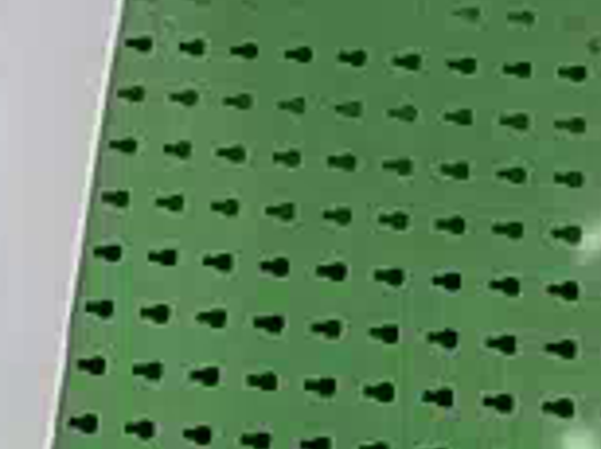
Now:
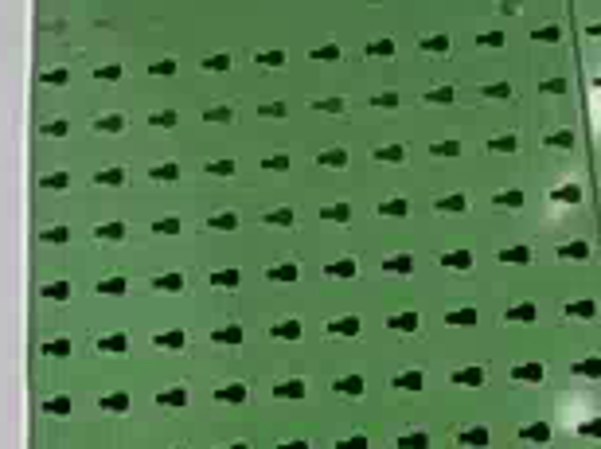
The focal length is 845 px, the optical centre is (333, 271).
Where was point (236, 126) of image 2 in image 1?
[308, 120]
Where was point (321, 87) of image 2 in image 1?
[399, 95]
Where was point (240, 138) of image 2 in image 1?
[310, 132]
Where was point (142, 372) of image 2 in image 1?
[180, 346]
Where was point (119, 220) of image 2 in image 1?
[180, 193]
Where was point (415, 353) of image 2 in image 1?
[450, 370]
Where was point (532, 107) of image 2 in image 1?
out of view
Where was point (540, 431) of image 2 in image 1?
out of view
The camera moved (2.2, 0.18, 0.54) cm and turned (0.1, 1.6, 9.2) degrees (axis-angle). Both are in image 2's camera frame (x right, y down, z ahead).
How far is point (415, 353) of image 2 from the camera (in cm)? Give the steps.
Same point in image 1: (450, 370)
Lens distortion: small
Corrected for the turn = (450, 370) rotated by (-0.1, -1.6, -9.2) degrees = (441, 353)
Shift in x = 441 − 415 = 26 px
Pixels from centre = 441 − 333 = 108 px
Depth = (focal length × move right − pixels from centre × move ahead) ÷ shift = (845 × 2.2 − 108 × 0.54) ÷ 26 = (1859 − 58.32) ÷ 26 = 1800.68 ÷ 26 = 69.3 cm
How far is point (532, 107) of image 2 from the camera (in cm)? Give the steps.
Same point in image 1: out of view, so can't triangulate
Estimated depth ≈ 73.2 cm
